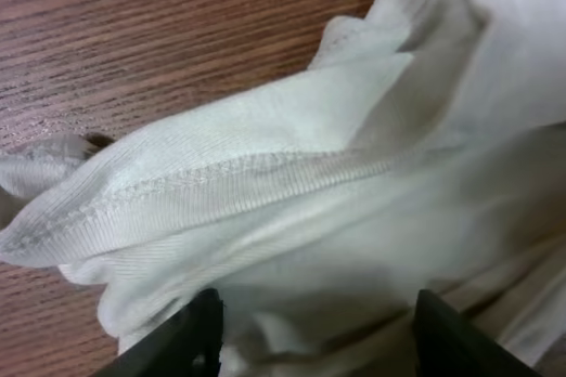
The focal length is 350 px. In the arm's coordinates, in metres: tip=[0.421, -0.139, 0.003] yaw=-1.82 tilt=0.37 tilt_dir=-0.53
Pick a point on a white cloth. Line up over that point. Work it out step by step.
White cloth: at (380, 180)
Where the gripper would land: (314, 290)
Error right in the picture ≈ 0.019 m
Error up in the picture ≈ 0.034 m
Picture right, in the arm's axes = (cos(yaw), sin(yaw)) = (cos(-1.82), sin(-1.82)) = (-0.247, -0.969)
Picture up, in the arm's axes = (-sin(yaw), cos(yaw)) = (0.969, -0.247)
Move = error right × picture right + error up × picture up = 0.019 × (-0.247, -0.969) + 0.034 × (0.969, -0.247) = (0.028, -0.027) m
Goal = tip + move = (0.421, -0.139) + (0.028, -0.027) = (0.449, -0.166) m
Distance to move = √(0.028² + (-0.027)²) = 0.039 m
Lined up to begin with (within 0.02 m)? 0.039 ≥ 0.02, so no
